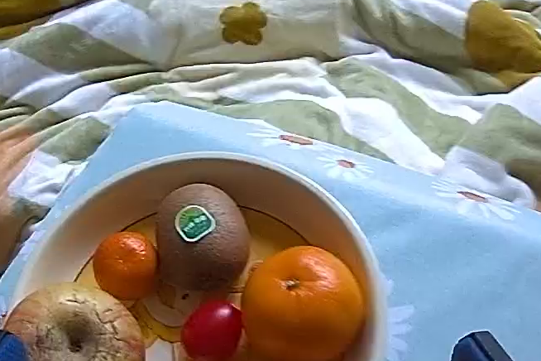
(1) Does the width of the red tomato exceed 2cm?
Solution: yes
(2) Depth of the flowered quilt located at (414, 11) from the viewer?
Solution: 61.1cm
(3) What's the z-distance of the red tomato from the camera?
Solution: 24.0cm
